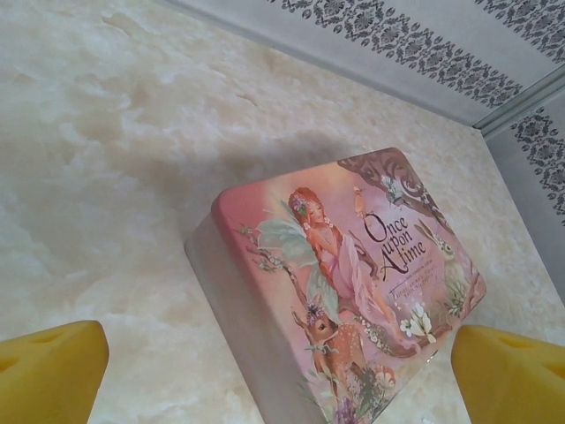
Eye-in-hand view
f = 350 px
**Question:** How much reach is still needed along the approach axis to get level with the pink tin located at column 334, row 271?
**Answer:** Along the tool axis, the pink tin sits beyond the tool tip by 144 millimeters.

**Question:** Compute the lateral displacement of the pink tin from the center of the fingertips.
**Answer:** Seen from the wrist camera, the pink tin is offset from the fingertips by 41 millimeters to the right.

